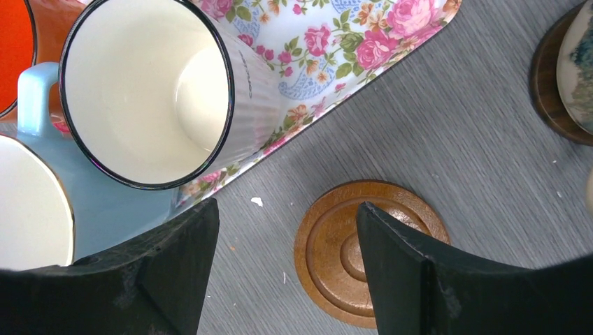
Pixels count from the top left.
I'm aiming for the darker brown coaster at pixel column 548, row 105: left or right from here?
Right.
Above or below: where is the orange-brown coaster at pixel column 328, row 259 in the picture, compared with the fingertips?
Below.
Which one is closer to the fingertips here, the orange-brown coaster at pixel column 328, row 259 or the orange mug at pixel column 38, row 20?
The orange-brown coaster.
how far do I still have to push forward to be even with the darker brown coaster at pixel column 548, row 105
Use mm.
64 mm.
